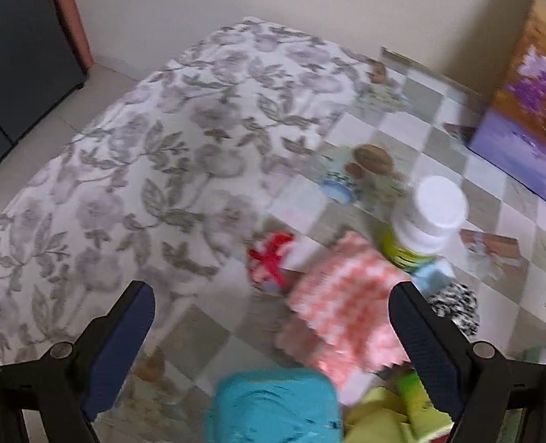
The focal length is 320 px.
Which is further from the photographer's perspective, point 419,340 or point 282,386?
point 282,386

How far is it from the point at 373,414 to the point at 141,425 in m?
0.215

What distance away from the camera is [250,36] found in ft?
1.660

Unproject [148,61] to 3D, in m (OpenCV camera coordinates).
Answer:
(-0.430, -0.545, 0.931)

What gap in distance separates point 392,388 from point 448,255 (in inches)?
6.17

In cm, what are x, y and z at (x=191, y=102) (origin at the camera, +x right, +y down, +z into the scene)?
(-11.9, -17.1, 42.6)

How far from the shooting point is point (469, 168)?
1.204 ft

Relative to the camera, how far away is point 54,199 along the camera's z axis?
1.164 feet

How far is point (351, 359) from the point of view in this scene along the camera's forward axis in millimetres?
244

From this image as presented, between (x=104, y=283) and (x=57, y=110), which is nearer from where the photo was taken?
(x=104, y=283)

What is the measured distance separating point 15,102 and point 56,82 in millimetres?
202

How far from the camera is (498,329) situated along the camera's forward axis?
271mm

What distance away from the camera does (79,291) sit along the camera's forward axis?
0.985 ft

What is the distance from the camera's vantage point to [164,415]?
246mm

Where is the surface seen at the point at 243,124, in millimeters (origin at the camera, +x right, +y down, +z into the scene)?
(-39, -128, 403)

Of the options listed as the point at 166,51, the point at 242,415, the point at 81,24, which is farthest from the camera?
the point at 81,24

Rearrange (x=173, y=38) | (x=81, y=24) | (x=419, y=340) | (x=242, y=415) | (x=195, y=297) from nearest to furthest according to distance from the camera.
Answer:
(x=419, y=340)
(x=242, y=415)
(x=195, y=297)
(x=173, y=38)
(x=81, y=24)

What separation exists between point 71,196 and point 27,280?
12.6cm

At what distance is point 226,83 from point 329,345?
1.261 ft

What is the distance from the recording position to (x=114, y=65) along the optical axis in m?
1.096

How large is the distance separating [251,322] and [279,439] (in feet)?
0.431

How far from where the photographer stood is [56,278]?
1.003ft

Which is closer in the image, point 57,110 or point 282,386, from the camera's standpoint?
point 282,386
